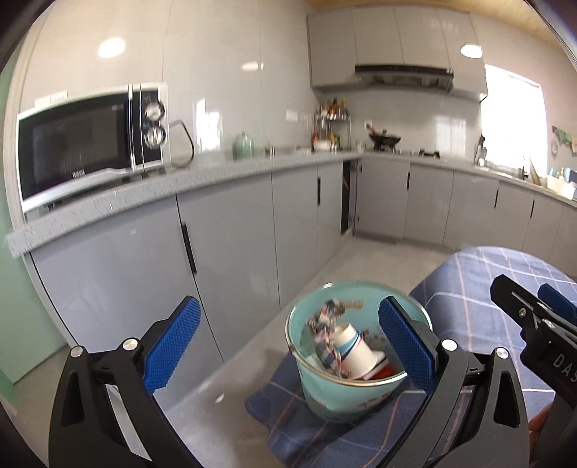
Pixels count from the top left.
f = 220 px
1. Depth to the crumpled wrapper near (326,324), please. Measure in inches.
13.5
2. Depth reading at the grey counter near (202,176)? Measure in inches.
20.4
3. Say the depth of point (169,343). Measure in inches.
2.8
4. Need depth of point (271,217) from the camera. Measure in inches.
33.5
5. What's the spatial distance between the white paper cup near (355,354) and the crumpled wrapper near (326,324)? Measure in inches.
2.8
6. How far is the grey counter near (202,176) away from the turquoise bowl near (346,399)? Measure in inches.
21.8
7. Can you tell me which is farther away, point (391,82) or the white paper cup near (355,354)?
point (391,82)
